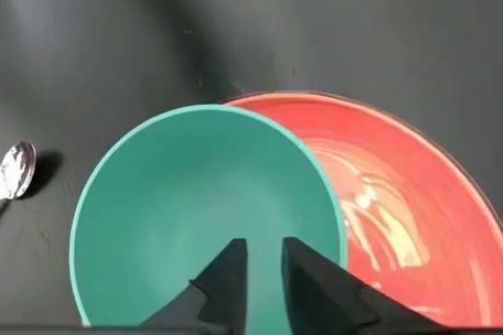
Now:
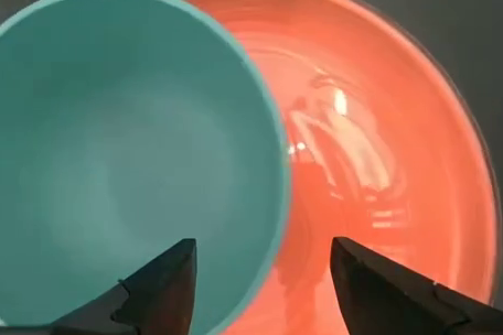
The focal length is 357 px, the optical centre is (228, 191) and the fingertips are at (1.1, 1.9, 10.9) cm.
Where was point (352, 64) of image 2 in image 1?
[395, 167]
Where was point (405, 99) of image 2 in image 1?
[440, 200]
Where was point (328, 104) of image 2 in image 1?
[373, 197]
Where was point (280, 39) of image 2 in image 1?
[335, 142]
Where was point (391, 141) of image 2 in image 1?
[425, 231]
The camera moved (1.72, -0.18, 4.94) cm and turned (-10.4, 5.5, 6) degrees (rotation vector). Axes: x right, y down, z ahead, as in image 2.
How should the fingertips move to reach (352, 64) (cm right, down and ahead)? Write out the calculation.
Match in image 1: (395, 167)
Lens distortion: small
With the camera's turn undone = (395, 167) rotated by (10.4, -5.5, -6) degrees = (353, 87)
Parallax in y = 87 - 64 = 23 px
Pixels from centre = 87 - 191 = -104 px
Depth = (focal length · move down - pixels from centre · move ahead) / parallax = (357 · (-0.18) - (-104) · 4.94) / 23 = (-64.26 - (-513.76)) / 23 = 449.5 / 23 = 19.5 cm
Right of the camera = (x - centre x) · depth / focal length = (352 - 228) · 19.5 / 357 = 6.8 cm
Down from the camera = (y - centre y) · depth / focal length = (64 - 191) · 19.5 / 357 = -6.9 cm
From the fingertips = (right, down, depth) - fingertips = (6.8, -6.9, 19.5) - (1.1, 1.9, 10.9) = (5.7, -8.8, 8.6) cm
Is that point where the fingertips would close? no
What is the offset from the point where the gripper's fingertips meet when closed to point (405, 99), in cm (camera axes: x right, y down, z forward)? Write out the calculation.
Match in image 1: (440, 200)
Lens distortion: small
With the camera's turn undone = (440, 200) rotated by (10.4, -5.5, -6) degrees = (396, 116)
Parallax in y = 116 - 99 = 17 px
Pixels from centre = 116 - 191 = -75 px
Depth = (focal length · move down - pixels from centre · move ahead) / parallax = (357 · (-0.18) - (-75) · 4.94) / 17 = (-64.26 - (-370.5)) / 17 = 306.24 / 17 = 18.0 cm
Right of the camera = (x - centre x) · depth / focal length = (405 - 228) · 18.0 / 357 = 8.9 cm
Down from the camera = (y - centre y) · depth / focal length = (99 - 191) · 18.0 / 357 = -4.6 cm
From the fingertips = (right, down, depth) - fingertips = (8.9, -4.6, 18.0) - (1.1, 1.9, 10.9) = (7.8, -6.5, 7.1) cm
Is that point where the fingertips would close? no
